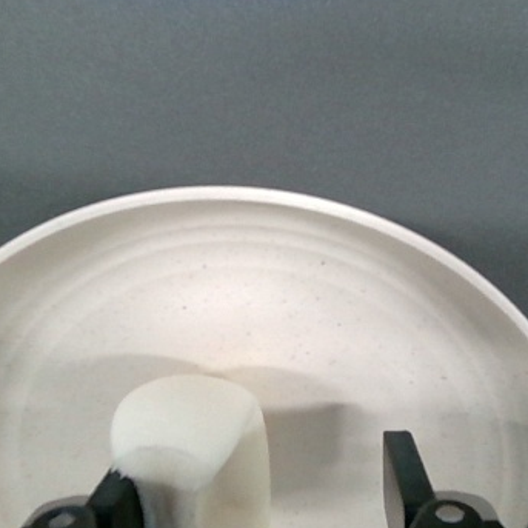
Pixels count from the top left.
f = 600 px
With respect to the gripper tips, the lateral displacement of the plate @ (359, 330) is 24mm to the right.
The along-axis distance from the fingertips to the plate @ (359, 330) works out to 10mm.
